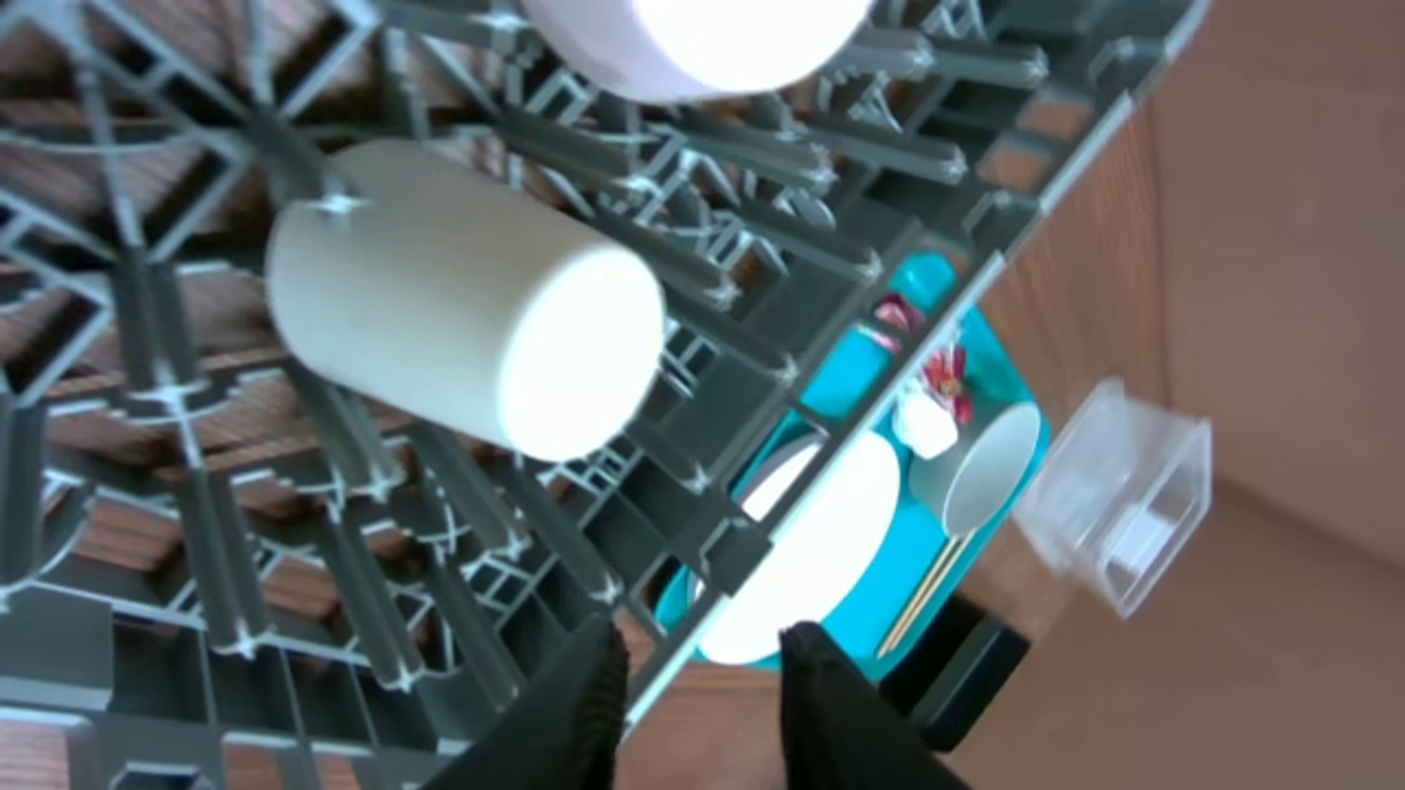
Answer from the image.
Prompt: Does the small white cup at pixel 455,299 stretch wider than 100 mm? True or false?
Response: false

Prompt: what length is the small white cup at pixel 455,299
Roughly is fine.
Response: 104 mm

